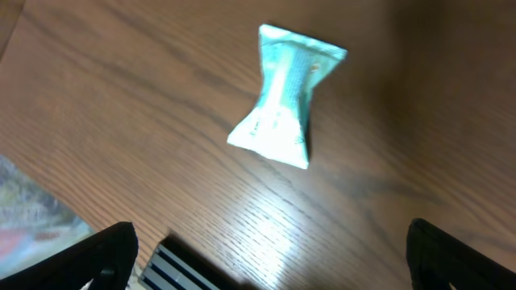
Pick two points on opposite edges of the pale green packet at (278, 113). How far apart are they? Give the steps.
Physical size ≈ 12.7 cm
Edge pixels: (265, 156), (304, 36)
Size in the image = √((304 - 265)² + (156 - 36)²) = 126 px
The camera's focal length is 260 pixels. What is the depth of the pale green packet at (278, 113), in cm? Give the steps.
Depth = focal length × physical size / size in the image = 260 × 12.7 / 126 = 26.2 cm
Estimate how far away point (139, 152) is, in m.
0.325
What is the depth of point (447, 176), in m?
0.250
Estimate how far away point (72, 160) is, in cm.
34.8
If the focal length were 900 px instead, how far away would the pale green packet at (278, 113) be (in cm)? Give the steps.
Depth = focal length × physical size / size in the image = 900 × 12.7 / 126 = 90.7 cm
